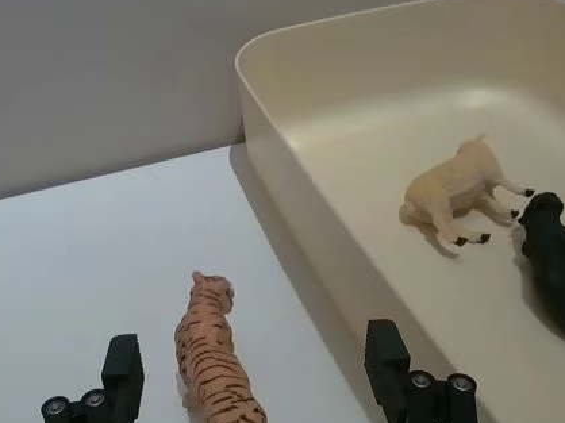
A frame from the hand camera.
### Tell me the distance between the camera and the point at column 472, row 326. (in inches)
11.2 inches

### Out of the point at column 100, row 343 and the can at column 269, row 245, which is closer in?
I can't find the can in this picture.

